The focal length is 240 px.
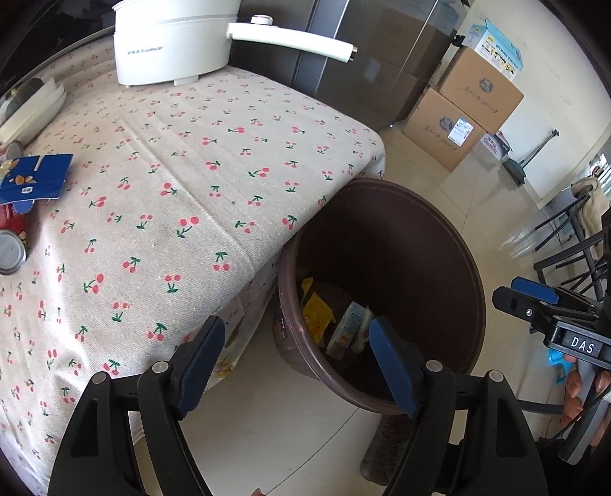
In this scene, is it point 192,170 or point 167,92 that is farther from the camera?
point 167,92

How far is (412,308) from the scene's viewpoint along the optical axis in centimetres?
35.5

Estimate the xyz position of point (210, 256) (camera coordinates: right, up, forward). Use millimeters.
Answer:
(-56, 1, 140)

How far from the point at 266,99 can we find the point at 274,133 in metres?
0.096

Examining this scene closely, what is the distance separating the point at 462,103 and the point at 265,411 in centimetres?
125.1

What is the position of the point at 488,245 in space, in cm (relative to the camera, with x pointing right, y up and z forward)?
(81.6, 5.3, 76.8)

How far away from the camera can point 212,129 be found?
205mm

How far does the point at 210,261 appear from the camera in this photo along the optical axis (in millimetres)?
139

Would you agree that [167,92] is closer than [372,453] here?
Yes

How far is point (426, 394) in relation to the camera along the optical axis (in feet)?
0.196

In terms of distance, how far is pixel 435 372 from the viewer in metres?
0.067

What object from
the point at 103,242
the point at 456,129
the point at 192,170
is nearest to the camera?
the point at 103,242

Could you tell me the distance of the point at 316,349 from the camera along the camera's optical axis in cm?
16.3

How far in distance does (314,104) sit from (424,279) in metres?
0.310

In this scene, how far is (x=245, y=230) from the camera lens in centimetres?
15.5

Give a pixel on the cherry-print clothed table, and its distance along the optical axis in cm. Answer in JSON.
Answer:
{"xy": [183, 198], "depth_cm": 15.6}

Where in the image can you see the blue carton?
(36,177)

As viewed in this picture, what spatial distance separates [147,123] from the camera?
195mm
